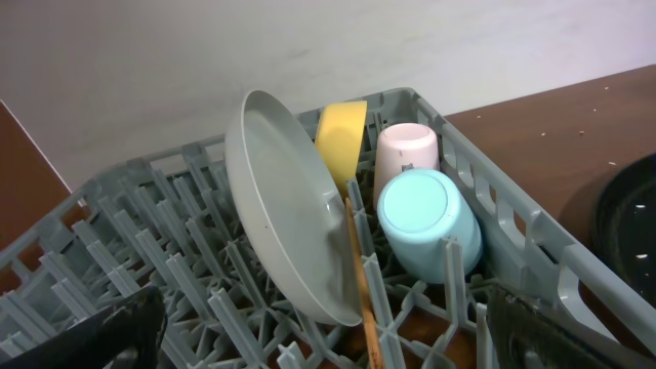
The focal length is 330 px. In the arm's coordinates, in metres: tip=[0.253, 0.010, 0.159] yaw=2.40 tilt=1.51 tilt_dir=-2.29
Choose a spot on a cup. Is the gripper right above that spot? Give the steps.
Cup: at (424, 211)
Spot straight below the gripper: below the picture
Gap right in the picture ~ 0.050 m
Gap up in the picture ~ 0.119 m
Picture right, in the arm's axes = (cos(yaw), sin(yaw)) = (cos(2.40), sin(2.40)) = (-0.737, 0.675)
Picture up, in the arm's axes = (-sin(yaw), cos(yaw)) = (-0.675, -0.737)
Move = gap right * picture right + gap up * picture up = 0.050 * (-0.737, 0.675) + 0.119 * (-0.675, -0.737) = (-0.117, -0.054) m
Goal = tip + move = (0.253, 0.010) + (-0.117, -0.054) = (0.136, -0.044) m
Length of the move = sqrt((-0.117)**2 + (-0.054)**2) = 0.129 m
Lined up (within 0.02 m)? 0.129 >= 0.02, so no
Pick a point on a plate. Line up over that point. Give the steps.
Plate: at (285, 194)
Spot straight below the gripper: below the picture
Gap right in the picture ~ -0.053 m
Gap up in the picture ~ 0.175 m
Picture right, in the arm's axes = (cos(yaw), sin(yaw)) = (cos(2.40), sin(2.40)) = (-0.737, 0.675)
Picture up, in the arm's axes = (-sin(yaw), cos(yaw)) = (-0.675, -0.737)
Move = gap right * picture right + gap up * picture up = -0.053 * (-0.737, 0.675) + 0.175 * (-0.675, -0.737) = (-0.079, -0.165) m
Goal = tip + move = (0.253, 0.010) + (-0.079, -0.165) = (0.174, -0.155) m
Length of the move = sqrt((-0.079)**2 + (-0.165)**2) = 0.183 m
Lined up before moving (within 0.02 m)? 0.183 >= 0.02, so no
